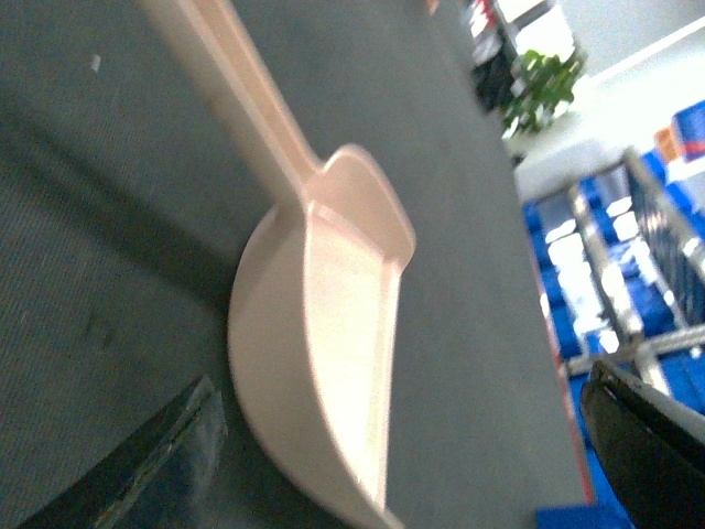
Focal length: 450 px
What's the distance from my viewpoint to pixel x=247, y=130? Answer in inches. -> about 7.2 in
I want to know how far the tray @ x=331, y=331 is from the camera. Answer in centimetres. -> about 31.5 cm
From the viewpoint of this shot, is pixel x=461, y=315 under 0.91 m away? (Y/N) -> Y
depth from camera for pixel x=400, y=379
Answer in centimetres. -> about 38.2 cm
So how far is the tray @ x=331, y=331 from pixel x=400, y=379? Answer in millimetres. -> about 100 mm
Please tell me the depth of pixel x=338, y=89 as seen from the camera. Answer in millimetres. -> about 492 mm
